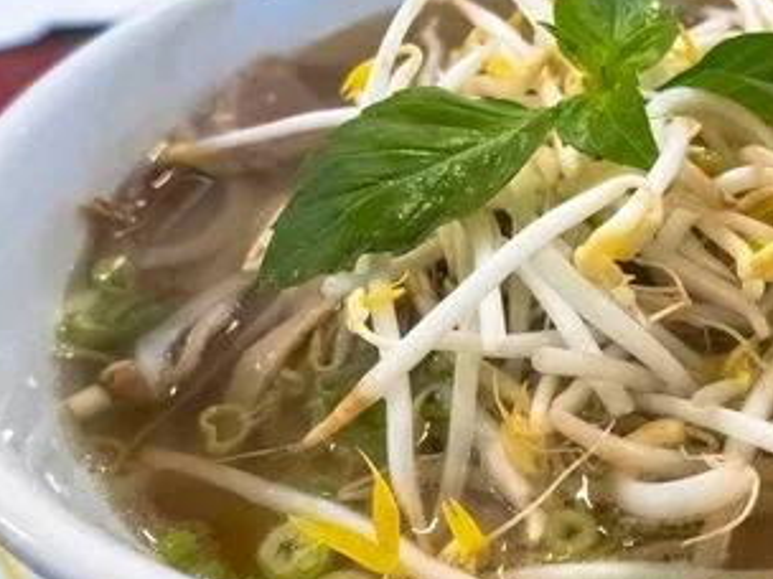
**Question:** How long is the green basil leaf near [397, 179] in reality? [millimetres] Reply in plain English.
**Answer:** Estimated 49 mm.

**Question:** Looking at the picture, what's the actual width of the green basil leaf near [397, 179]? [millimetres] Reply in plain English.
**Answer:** roughly 20 mm

